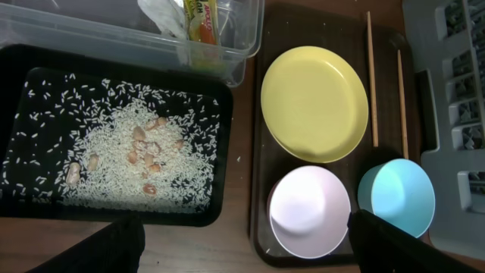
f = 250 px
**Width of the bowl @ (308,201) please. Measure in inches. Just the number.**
4.4

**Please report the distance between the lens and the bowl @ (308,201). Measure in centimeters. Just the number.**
36.9

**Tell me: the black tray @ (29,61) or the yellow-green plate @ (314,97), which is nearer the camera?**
black tray

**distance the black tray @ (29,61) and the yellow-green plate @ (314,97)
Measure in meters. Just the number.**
0.387

